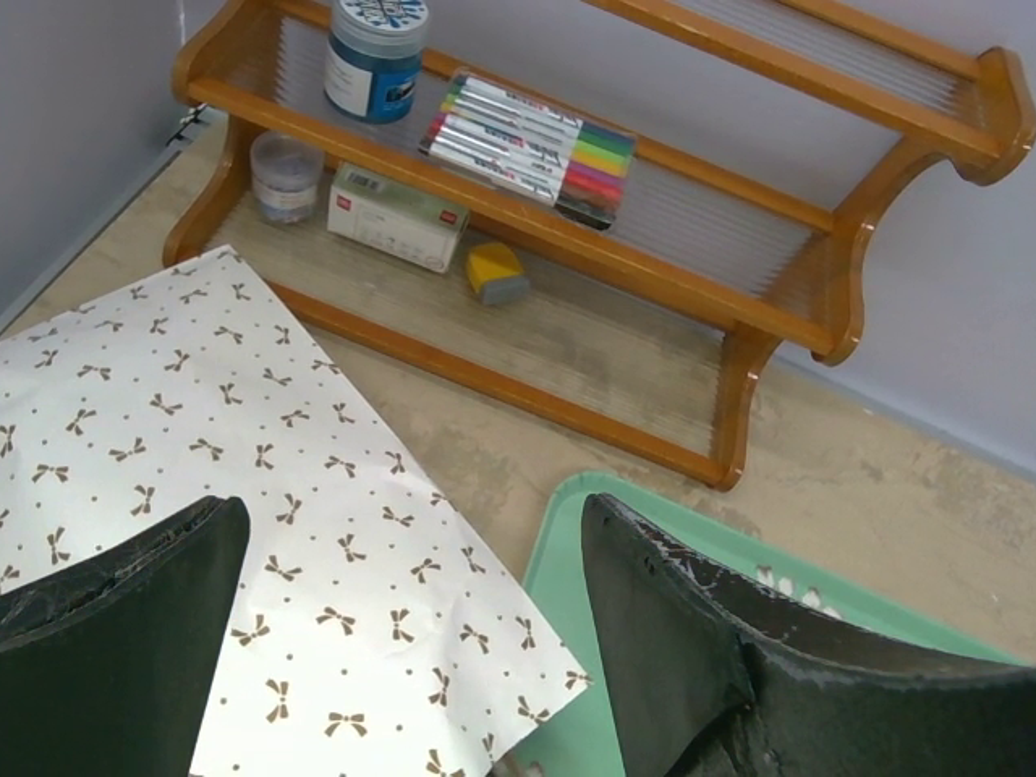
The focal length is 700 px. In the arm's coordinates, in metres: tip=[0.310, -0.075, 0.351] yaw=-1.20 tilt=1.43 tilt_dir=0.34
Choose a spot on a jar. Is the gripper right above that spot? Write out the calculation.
Jar: at (361, 65)
Where the gripper would land: (330, 680)
Error right in the picture ~ -0.018 m (as if seen from straight overhead; perspective puts the point's pixel right of the landing spot)
Error up in the picture ~ 0.368 m
Picture right, in the arm's axes = (cos(yaw), sin(yaw)) = (cos(-1.20), sin(-1.20)) = (0.362, -0.932)
Picture up, in the arm's axes = (-sin(yaw), cos(yaw)) = (0.932, 0.362)
Move = error right * picture right + error up * picture up = -0.018 * (0.362, -0.932) + 0.368 * (0.932, 0.362) = (0.336, 0.150) m
Target = tip + move = (0.310, -0.075) + (0.336, 0.150) = (0.646, 0.075) m
Length of the move = sqrt(0.336**2 + 0.150**2) = 0.368 m
Lined up (within 0.02 m)? 0.368 >= 0.02, so no
